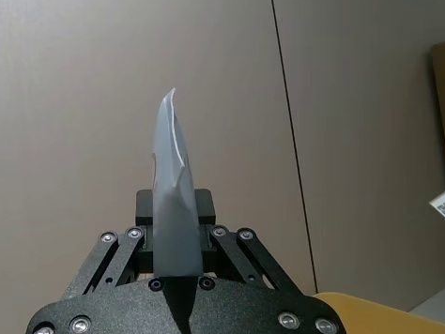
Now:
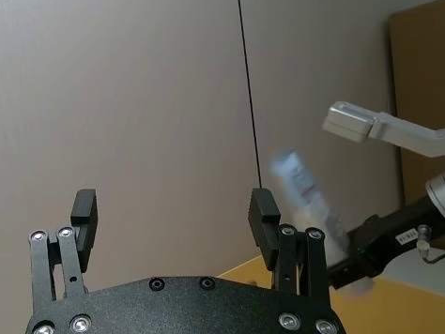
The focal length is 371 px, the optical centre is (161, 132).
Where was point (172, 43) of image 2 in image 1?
[216, 86]
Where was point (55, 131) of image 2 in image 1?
[108, 175]
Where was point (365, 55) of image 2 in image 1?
[408, 88]
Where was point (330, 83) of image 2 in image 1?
[373, 117]
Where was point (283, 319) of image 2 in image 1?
on the gripper
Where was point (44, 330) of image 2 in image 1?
on the gripper
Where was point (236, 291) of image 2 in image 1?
on the gripper
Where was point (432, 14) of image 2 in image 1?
out of view
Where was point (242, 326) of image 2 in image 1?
on the gripper
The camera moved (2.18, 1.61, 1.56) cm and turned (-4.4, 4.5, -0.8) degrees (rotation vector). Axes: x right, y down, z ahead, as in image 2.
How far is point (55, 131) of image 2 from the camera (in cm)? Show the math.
Match in image 1: (108, 175)
Lens distortion: small
Without the rotation = (108, 175) rotated by (4.4, -4.5, 0.8) degrees = (78, 146)
Disparity in x = 78 - 55 = 23 px
Pixels from centre = 78 - 161 = -83 px
Depth = (focal length * move right - pixels from centre * move ahead) / disparity = (371 * 2.18 - (-83) * 1.56) / 23 = (808.78 - (-129.48)) / 23 = 938.26 / 23 = 40.8 cm
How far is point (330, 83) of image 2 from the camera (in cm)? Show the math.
Match in image 1: (373, 117)
Lens distortion: small
Without the rotation = (373, 117) rotated by (4.4, -4.5, 0.8) degrees = (337, 92)
Disparity in y = 92 - 83 = 9 px, too small to triangulate
Depth by eye: about 70.1 cm
